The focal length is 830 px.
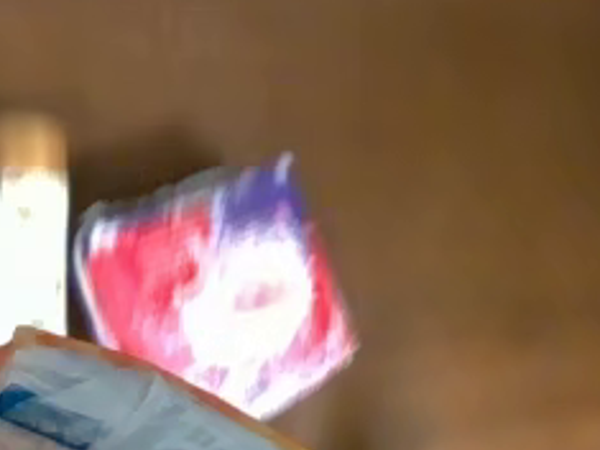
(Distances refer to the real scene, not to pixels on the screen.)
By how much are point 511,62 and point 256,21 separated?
29.1 cm

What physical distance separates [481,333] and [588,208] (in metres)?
0.214

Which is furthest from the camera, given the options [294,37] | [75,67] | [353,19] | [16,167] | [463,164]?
[463,164]

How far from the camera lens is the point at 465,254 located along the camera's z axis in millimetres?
685

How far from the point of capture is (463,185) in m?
0.701

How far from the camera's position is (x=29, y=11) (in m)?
0.478

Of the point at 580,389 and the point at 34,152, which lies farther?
the point at 580,389

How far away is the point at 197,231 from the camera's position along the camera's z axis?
45.1cm

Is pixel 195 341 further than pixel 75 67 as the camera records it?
No

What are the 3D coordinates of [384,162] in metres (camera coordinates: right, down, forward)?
(0.062, -0.046, 0.644)

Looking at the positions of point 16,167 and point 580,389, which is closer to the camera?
point 16,167

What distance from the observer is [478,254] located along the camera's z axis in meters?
0.694

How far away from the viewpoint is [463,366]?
65.5 cm

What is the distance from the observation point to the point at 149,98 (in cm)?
51.8

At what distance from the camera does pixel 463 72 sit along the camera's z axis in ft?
2.398

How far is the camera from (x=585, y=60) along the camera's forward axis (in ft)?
2.838

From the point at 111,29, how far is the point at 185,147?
0.084 meters

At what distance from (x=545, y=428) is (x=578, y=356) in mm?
84

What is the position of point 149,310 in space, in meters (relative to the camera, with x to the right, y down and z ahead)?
(-0.078, 0.044, 0.419)

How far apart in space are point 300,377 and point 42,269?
0.164m

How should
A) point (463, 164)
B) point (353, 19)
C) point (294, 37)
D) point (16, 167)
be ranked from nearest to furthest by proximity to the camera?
1. point (16, 167)
2. point (294, 37)
3. point (353, 19)
4. point (463, 164)

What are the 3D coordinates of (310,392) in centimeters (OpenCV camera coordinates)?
(0.6, 11.2, 55.1)

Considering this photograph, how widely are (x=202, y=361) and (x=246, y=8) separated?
27.1 centimetres
